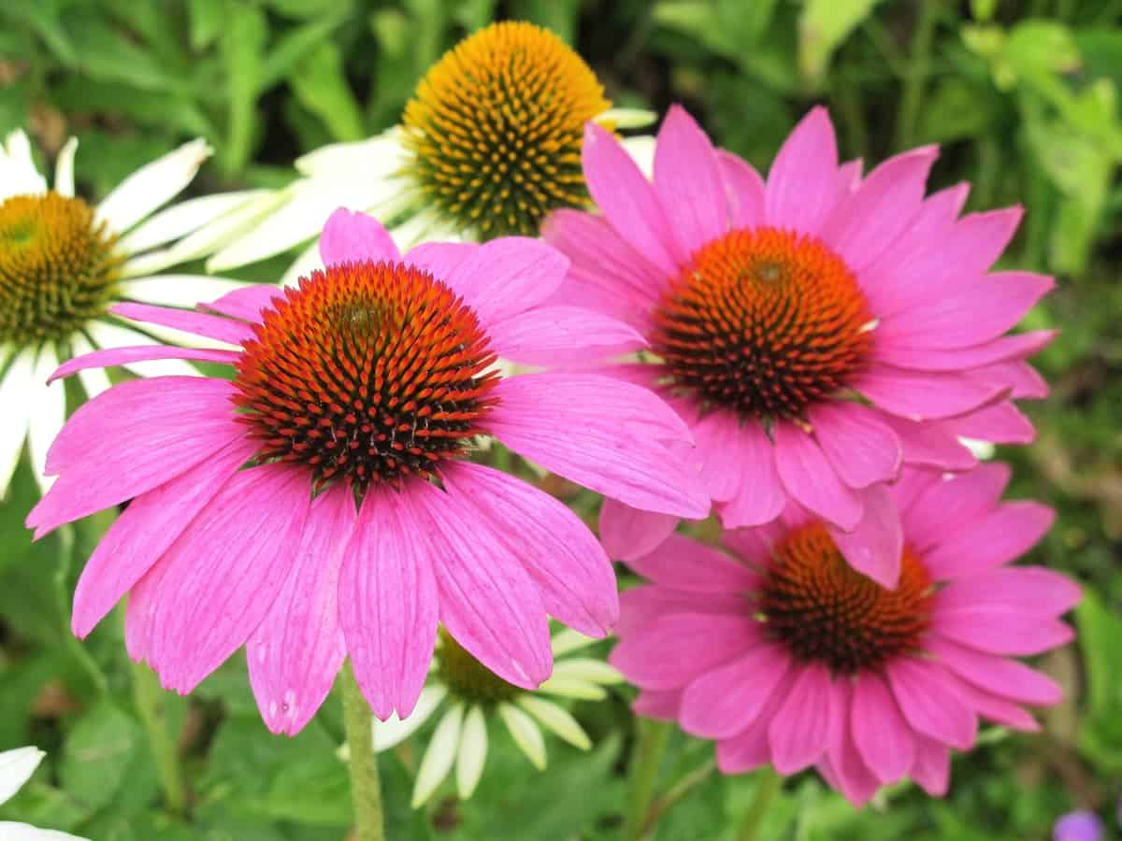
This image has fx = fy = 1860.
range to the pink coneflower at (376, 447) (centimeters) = 25.4
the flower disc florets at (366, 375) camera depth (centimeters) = 25.4
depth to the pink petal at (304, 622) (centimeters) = 23.6
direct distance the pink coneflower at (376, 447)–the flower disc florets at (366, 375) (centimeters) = 1.0
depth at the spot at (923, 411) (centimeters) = 29.2
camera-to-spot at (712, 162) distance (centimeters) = 31.2
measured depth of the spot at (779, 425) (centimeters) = 30.0
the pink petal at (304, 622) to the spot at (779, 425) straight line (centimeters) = 9.6
